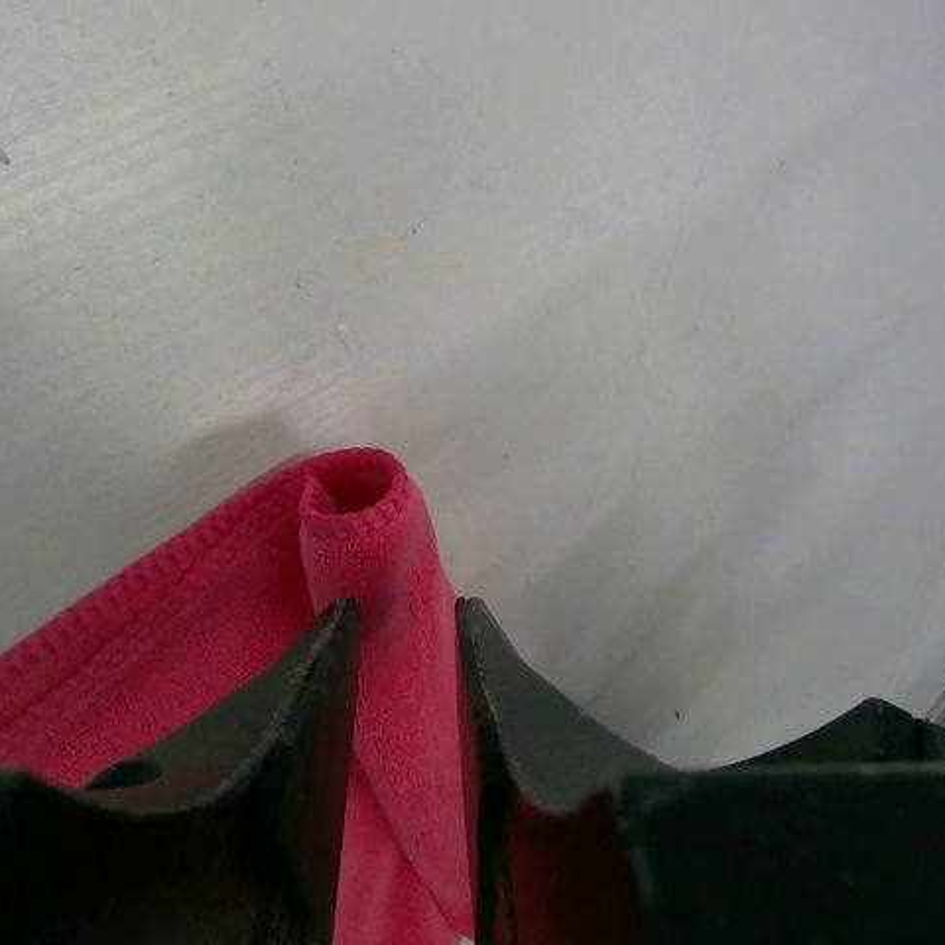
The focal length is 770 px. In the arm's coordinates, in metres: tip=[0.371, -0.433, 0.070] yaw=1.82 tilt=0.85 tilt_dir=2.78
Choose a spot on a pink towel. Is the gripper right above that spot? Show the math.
Pink towel: pixel (213, 605)
Spot straight below the gripper: (353, 574)
Error right in the picture: about -0.023 m
Error up in the picture: about -0.012 m
Picture right, in the arm's axes = (cos(yaw), sin(yaw)) = (cos(1.82), sin(1.82)) = (-0.247, 0.969)
Picture up, in the arm's axes = (-sin(yaw), cos(yaw)) = (-0.969, -0.247)
Move = error right * picture right + error up * picture up = -0.023 * (-0.247, 0.969) + (-0.012) * (-0.969, -0.247) = (0.017, -0.019) m
Goal = tip + move = (0.371, -0.433) + (0.017, -0.019) = (0.388, -0.452) m
Length of the move = sqrt(0.017^2 + (-0.019)^2) = 0.025 m
Lined up (within 0.02 m)? 0.025 >= 0.02, so no
